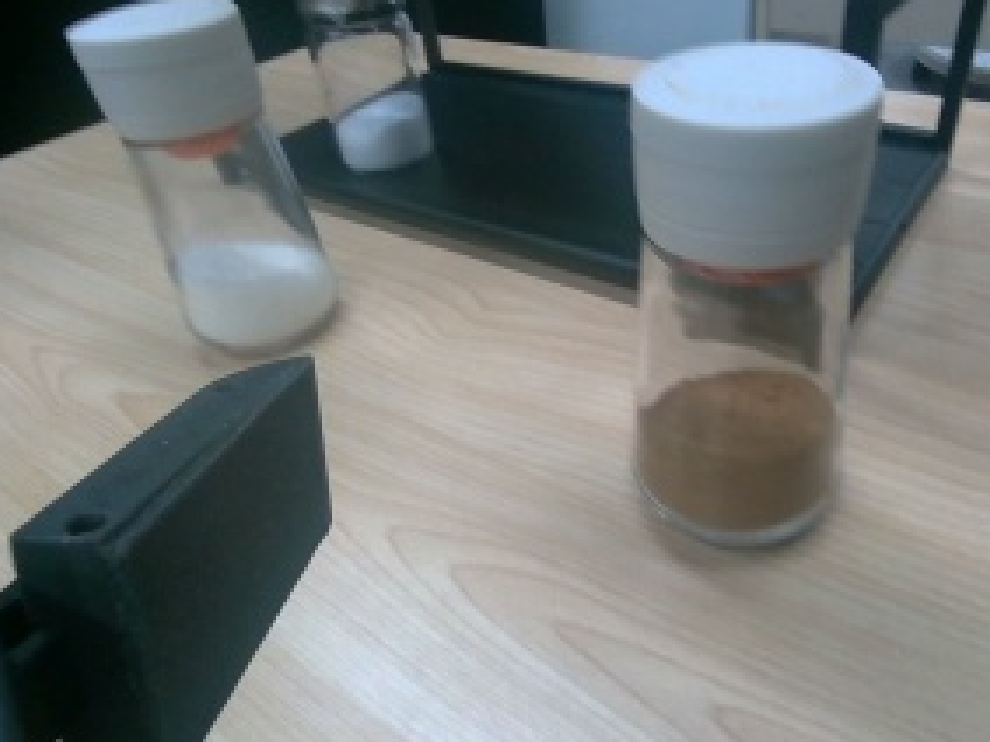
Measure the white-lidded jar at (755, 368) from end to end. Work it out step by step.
True span: about 12.4 cm
Endpoints: (755, 43), (755, 544)
Span in pixels = 544 - 43 = 501 px
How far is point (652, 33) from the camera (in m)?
1.747
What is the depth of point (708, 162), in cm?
14.1
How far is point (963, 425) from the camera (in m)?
0.241
